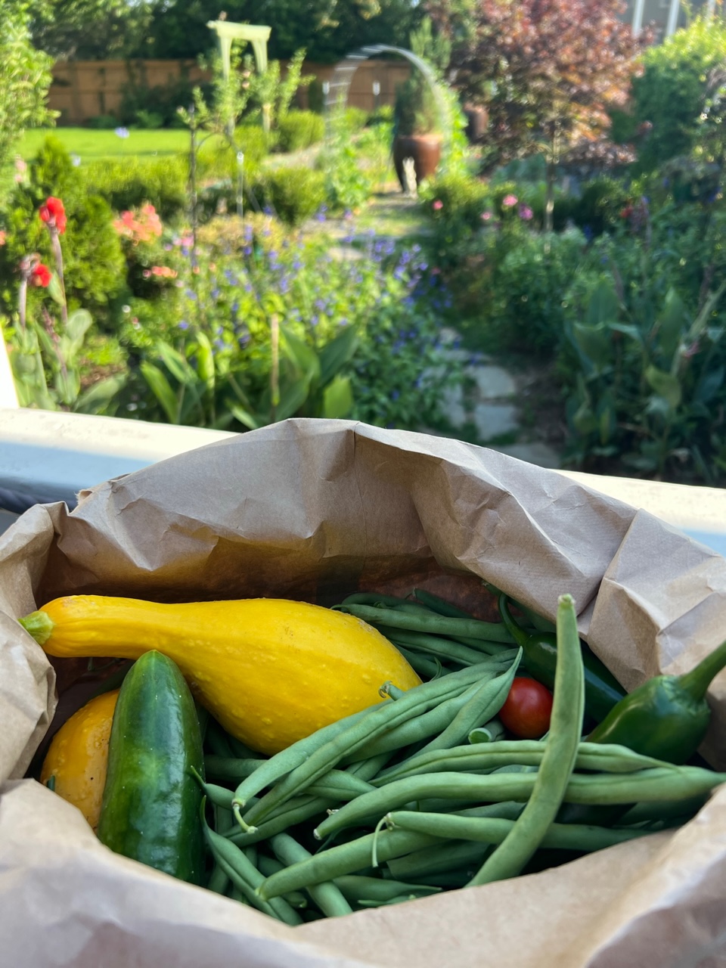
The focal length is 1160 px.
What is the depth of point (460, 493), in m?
0.576
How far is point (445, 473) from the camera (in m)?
0.579
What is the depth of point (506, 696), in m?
0.571
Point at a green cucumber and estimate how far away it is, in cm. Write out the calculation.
Pixel: (154, 771)
Edge pixels: (150, 652), (158, 868)
Size in pixels = √((158 − 150)² + (868 − 652)²) = 216 px
Actual size ≈ 9.9 cm
Distance = focal length × actual size / size in pixels = 1160 × 9.9 / 216 = 53.2 cm
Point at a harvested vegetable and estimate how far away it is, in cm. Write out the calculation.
Pixel: (238, 656)
Edge pixels: (23, 618), (418, 683)
Size in pixels = √((418 − 23)² + (683 − 618)²) = 400 px
Actual size ≈ 20.2 cm
Distance = focal length × actual size / size in pixels = 1160 × 20.2 / 400 = 58.6 cm
